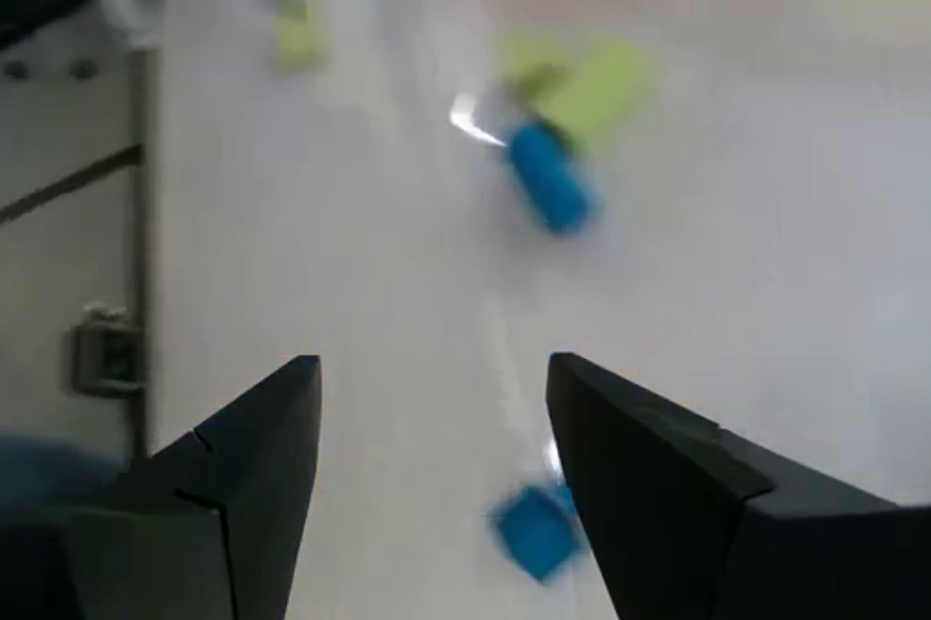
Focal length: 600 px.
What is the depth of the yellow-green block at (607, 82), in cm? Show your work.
True size ≈ 6.3 cm
Endpoints: (559, 131), (640, 50)
Apparent size = √((640 - 559)² + (131 - 50)²) = 115 px
Depth = focal length · true size / apparent size = 600 · 6.3 / 115 = 32.9 cm
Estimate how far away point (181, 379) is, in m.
0.42
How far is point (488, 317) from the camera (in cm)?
34.4
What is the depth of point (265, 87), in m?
0.48
